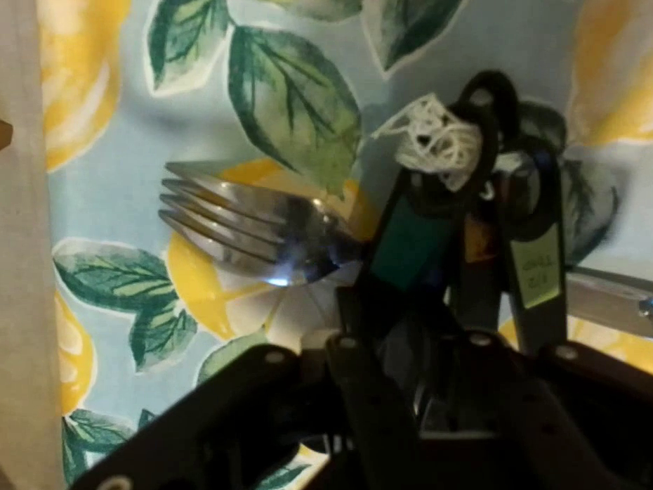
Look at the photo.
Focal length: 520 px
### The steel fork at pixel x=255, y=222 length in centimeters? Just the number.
6.6

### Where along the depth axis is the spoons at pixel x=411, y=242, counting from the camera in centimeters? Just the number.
15.0

